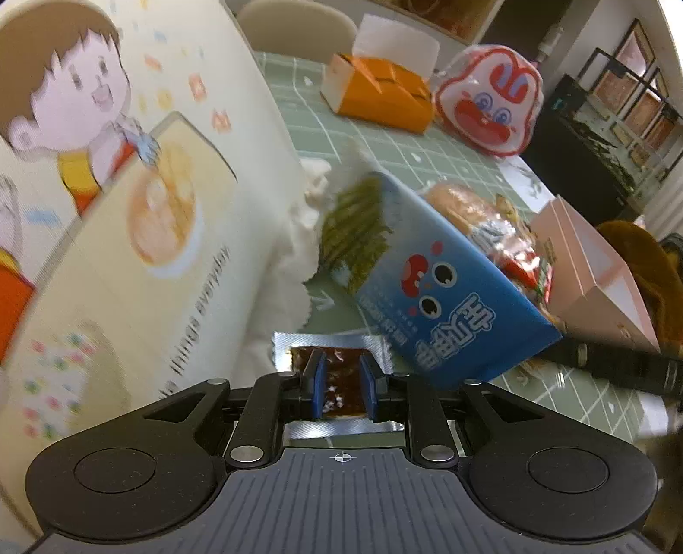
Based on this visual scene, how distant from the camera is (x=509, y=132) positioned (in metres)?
0.501

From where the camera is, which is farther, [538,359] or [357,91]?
[357,91]

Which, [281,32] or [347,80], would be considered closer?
[347,80]

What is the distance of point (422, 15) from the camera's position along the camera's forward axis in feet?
3.749

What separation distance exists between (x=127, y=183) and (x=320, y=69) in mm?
471

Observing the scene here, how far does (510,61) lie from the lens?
1.361 feet

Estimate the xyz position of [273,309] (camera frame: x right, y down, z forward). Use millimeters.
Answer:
(-39, 18, 182)

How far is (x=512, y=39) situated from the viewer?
1794mm

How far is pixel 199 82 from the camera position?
110 millimetres

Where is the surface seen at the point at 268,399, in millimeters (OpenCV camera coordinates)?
(-20, 33, 82)

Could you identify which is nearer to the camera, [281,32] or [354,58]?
[354,58]

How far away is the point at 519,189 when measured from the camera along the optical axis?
0.508m

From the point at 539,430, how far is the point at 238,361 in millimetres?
133

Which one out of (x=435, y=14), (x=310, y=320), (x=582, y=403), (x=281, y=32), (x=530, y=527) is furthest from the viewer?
(x=435, y=14)

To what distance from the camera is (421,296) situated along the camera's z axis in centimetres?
17.2

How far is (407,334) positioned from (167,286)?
13.6 centimetres

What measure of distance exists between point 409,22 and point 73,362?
1.462 m

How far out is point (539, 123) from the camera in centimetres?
184.6

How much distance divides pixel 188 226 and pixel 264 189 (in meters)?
0.072

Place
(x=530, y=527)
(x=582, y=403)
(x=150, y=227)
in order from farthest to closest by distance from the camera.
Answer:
(x=582, y=403), (x=150, y=227), (x=530, y=527)

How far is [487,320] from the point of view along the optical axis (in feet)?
0.492

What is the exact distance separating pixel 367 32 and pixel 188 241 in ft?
1.360

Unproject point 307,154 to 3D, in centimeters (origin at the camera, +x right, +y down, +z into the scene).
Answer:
(-3.4, -12.3, 30.5)
